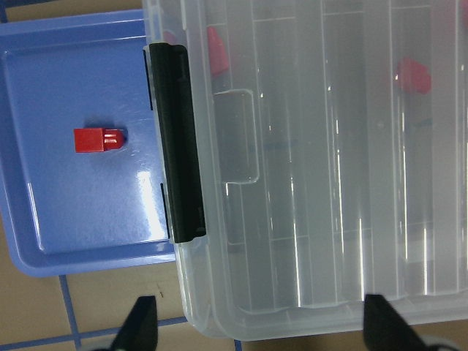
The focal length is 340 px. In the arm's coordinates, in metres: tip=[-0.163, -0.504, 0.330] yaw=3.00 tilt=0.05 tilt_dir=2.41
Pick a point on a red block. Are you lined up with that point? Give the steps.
Red block: pixel (90, 139)
Spot straight below the gripper: (235, 187)
Error right in the image ≈ -0.189 m
Error up in the image ≈ 0.070 m
Image right, in the arm's axes = (cos(yaw), sin(yaw)) = (cos(3.00), sin(3.00)) = (-0.990, 0.141)
Image up, in the arm's axes = (-sin(yaw), cos(yaw)) = (-0.141, -0.990)
Move = error right × image right + error up × image up = -0.189 × (-0.990, 0.141) + 0.070 × (-0.141, -0.990) = (0.177, -0.096) m
New position = tip + move = (-0.163, -0.504) + (0.177, -0.096) = (0.014, -0.600) m
Distance to move = √(0.177² + (-0.096)²) = 0.201 m
Lined up (within 0.02 m)? 0.201 ≥ 0.02, so no
